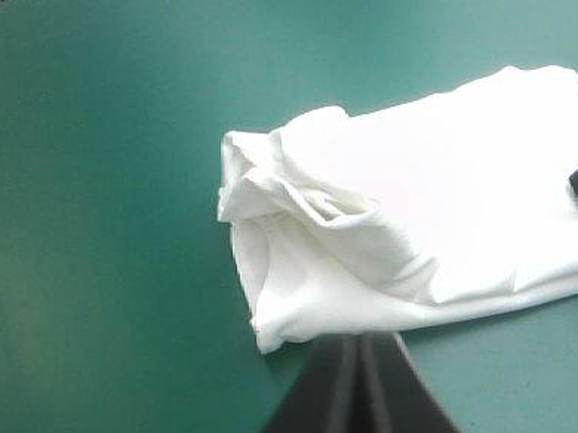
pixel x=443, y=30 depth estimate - 0.55 meters
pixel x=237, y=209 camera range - 0.47 meters
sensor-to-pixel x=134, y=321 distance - 0.51 meters
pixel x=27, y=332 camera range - 0.52 meters
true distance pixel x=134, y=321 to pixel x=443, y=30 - 0.31 meters
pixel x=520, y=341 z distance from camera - 0.45 meters
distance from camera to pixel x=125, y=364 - 0.49 meters
